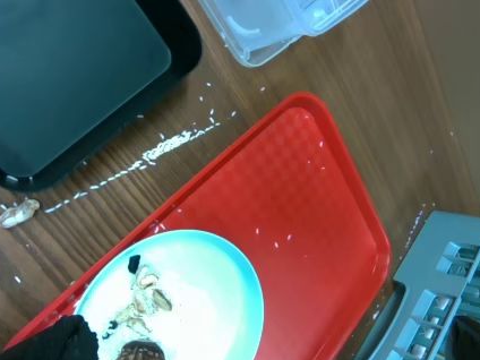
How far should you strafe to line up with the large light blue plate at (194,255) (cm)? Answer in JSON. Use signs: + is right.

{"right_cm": -7.0}

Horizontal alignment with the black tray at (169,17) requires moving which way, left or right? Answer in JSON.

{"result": "left"}

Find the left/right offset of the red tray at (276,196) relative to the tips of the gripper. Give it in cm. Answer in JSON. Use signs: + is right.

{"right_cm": 0.7}

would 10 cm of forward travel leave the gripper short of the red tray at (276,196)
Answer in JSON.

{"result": true}

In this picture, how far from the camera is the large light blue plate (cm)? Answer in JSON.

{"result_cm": 33.9}

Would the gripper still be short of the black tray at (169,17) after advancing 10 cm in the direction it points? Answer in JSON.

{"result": true}

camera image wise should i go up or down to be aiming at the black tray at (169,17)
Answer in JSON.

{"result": "up"}

